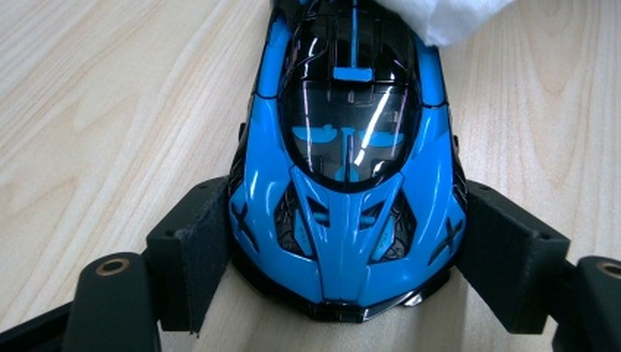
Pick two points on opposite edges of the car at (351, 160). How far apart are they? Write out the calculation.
Real size ≈ 5.8 cm
Edges: (236, 154), (460, 167)
Size in the image = √((460 - 236)² + (167 - 154)²) = 224 px
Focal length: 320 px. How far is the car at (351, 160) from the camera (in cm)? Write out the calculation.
Distance = focal length · real size / size in the image = 320 · 5.8 / 224 = 8.3 cm
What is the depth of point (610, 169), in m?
0.12
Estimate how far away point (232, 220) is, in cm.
8.1
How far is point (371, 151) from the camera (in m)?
0.08
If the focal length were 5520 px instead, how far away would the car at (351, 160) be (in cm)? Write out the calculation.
Distance = focal length · real size / size in the image = 5520 · 5.8 / 224 = 142.9 cm
